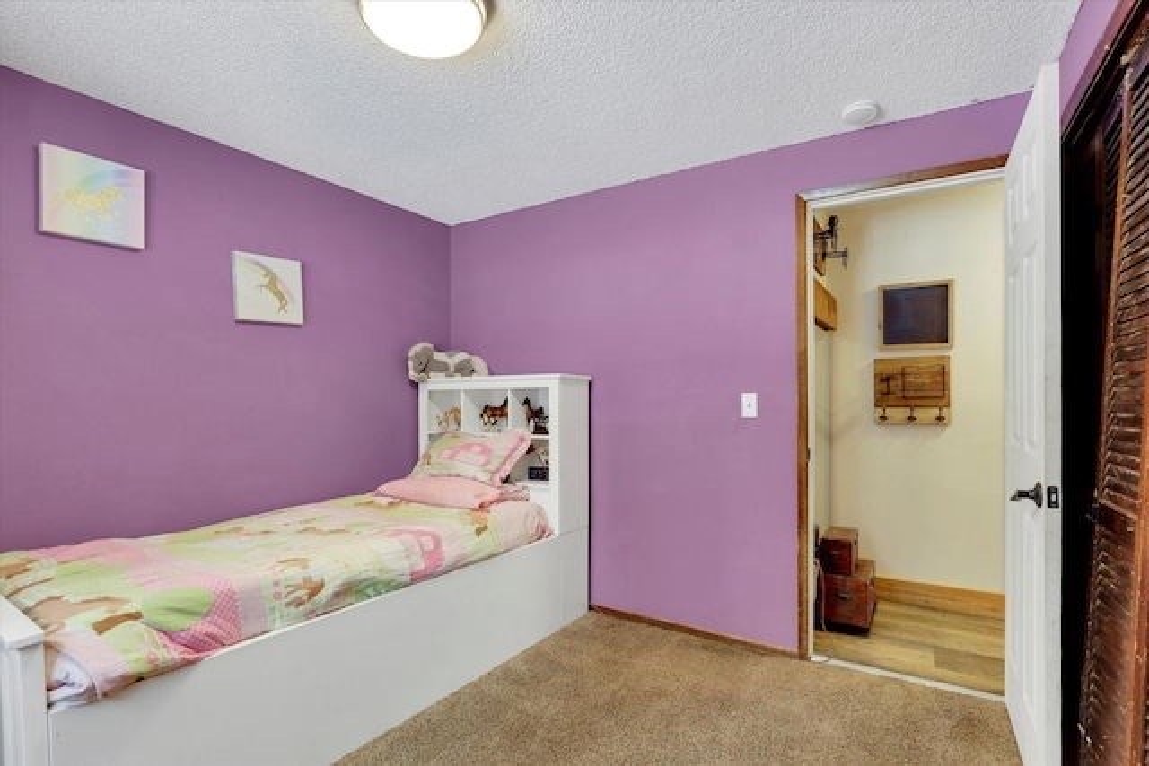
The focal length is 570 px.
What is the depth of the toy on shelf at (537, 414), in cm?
306.2
